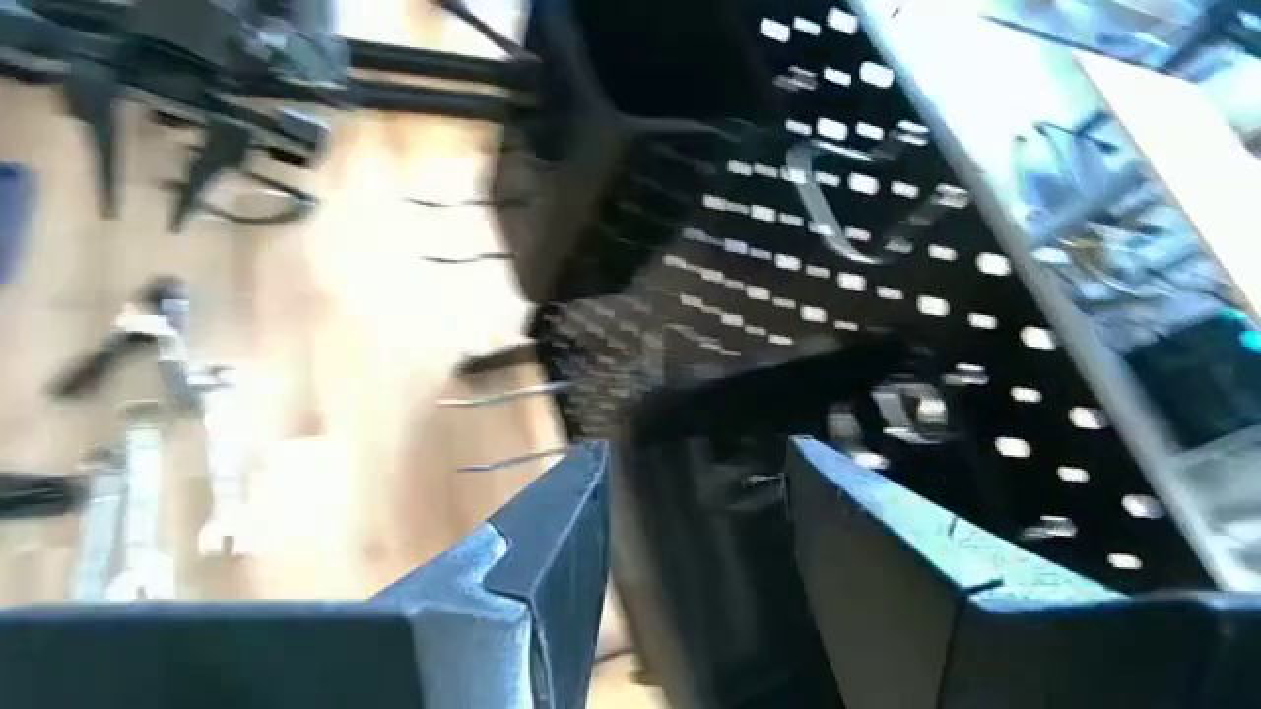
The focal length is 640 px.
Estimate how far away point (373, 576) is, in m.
0.457
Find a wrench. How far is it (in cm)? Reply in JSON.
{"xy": [225, 538], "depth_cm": 43.1}
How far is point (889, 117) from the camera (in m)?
0.215
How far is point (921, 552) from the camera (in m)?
0.066
